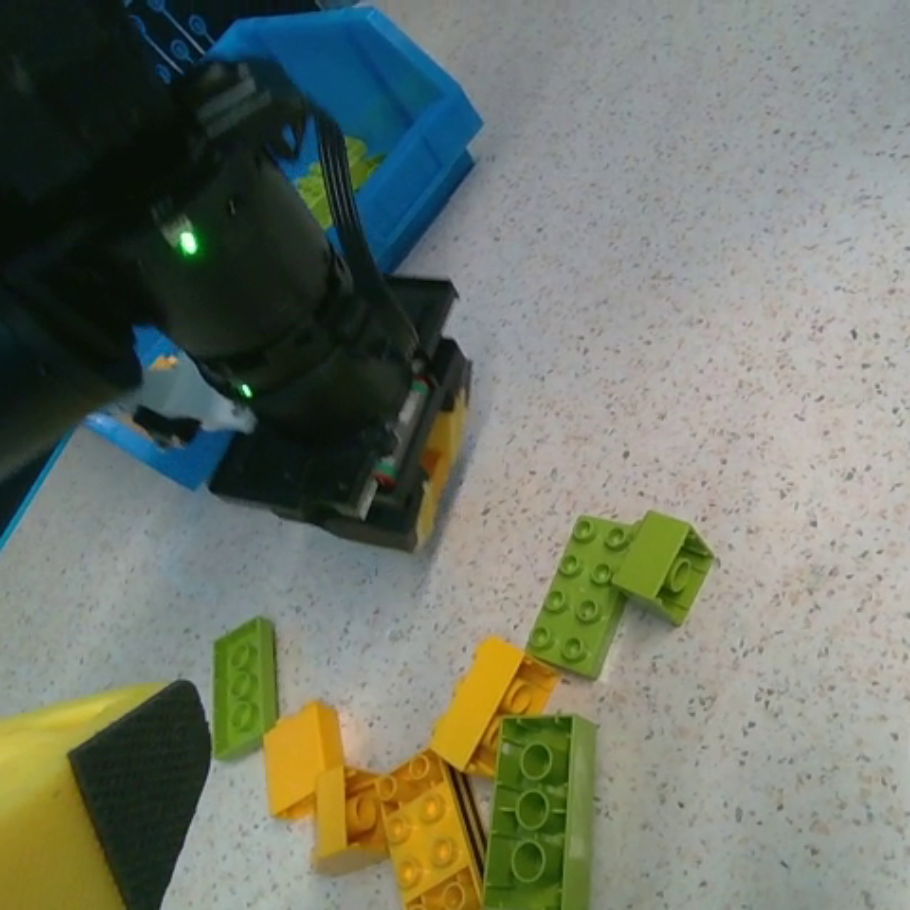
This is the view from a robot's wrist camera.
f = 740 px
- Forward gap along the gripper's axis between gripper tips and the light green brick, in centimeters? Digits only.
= 10.6
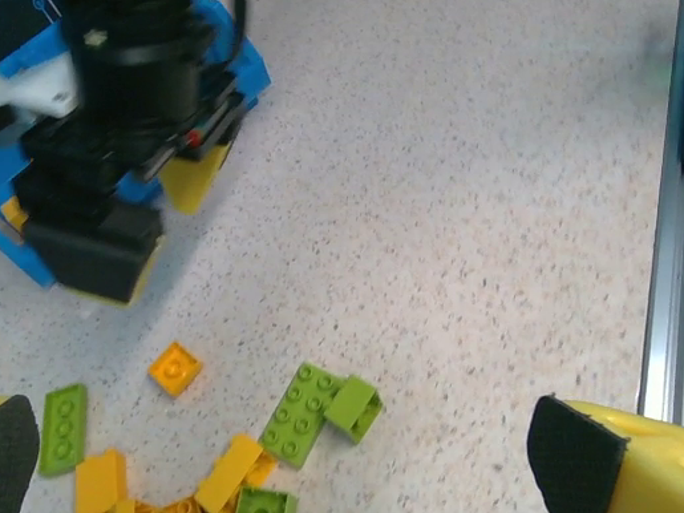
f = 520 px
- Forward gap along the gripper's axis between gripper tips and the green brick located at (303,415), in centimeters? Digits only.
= 18.2
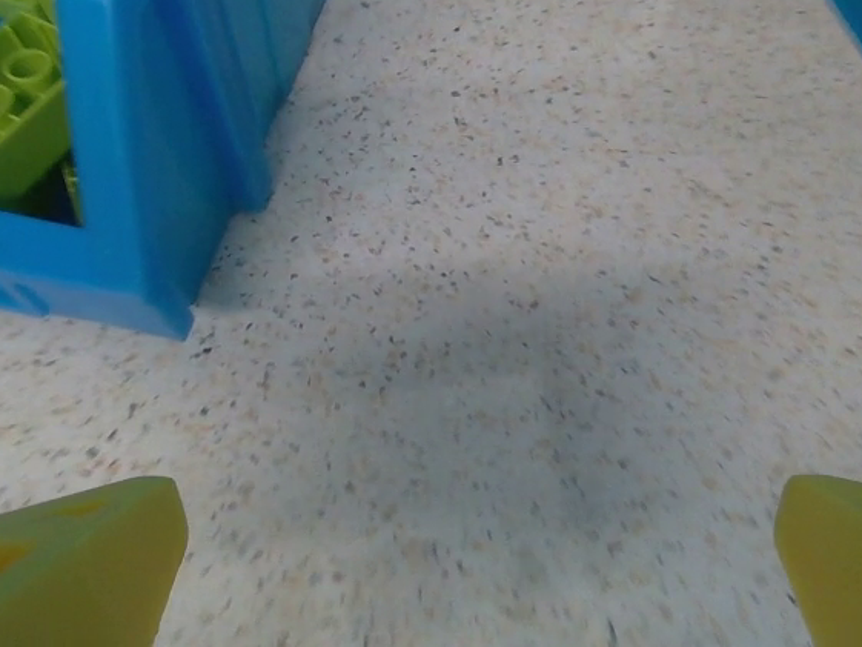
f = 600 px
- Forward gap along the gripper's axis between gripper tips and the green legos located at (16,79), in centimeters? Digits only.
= 11.6
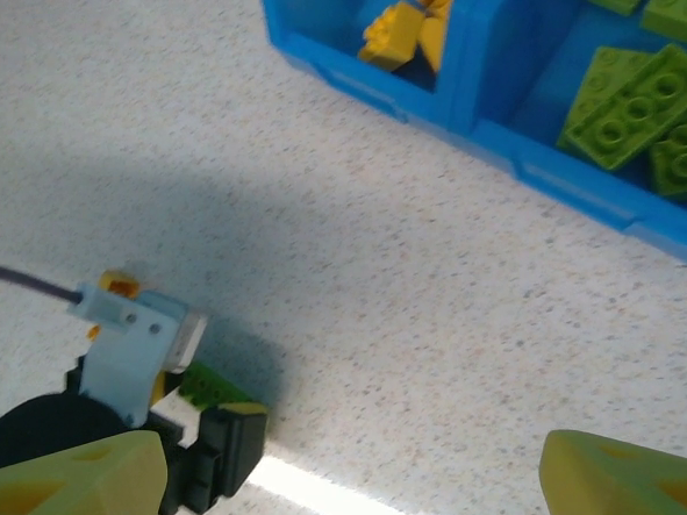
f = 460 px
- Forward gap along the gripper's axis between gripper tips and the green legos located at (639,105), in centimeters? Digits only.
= 18.7
